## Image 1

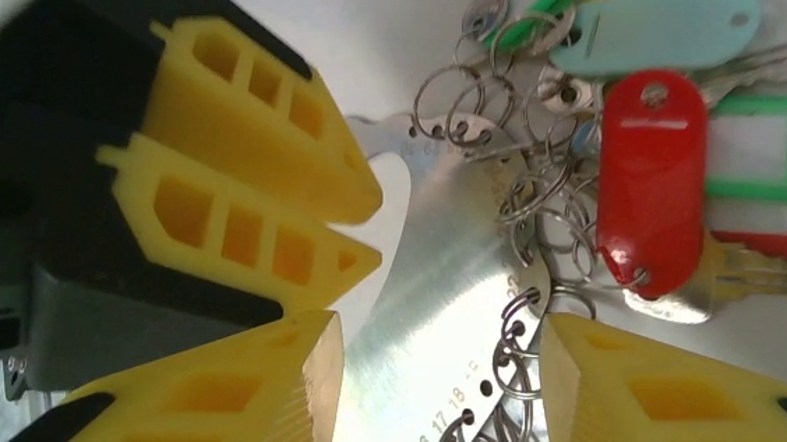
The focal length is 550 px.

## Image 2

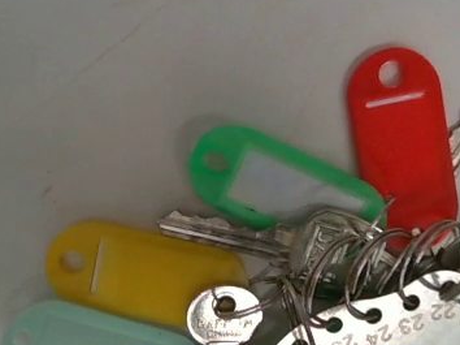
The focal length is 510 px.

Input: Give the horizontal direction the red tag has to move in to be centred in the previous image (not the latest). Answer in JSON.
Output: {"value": "left"}
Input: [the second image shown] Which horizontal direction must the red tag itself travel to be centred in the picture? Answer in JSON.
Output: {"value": "left"}
